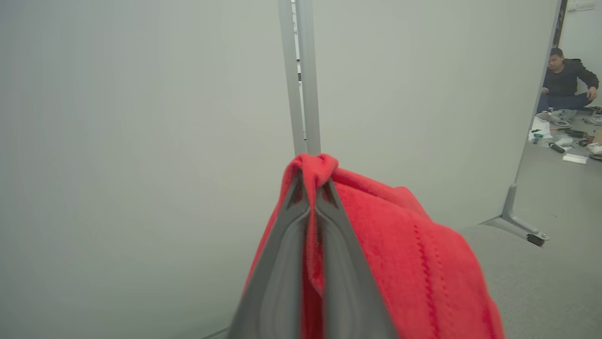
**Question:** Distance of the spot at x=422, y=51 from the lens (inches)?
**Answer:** 20.8 in

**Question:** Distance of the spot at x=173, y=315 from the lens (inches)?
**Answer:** 21.3 in

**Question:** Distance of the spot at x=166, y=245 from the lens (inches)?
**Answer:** 18.8 in

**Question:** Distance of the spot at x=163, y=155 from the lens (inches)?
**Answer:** 16.5 in

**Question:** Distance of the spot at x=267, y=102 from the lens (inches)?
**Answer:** 17.8 in

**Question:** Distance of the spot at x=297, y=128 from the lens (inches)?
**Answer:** 19.5 in

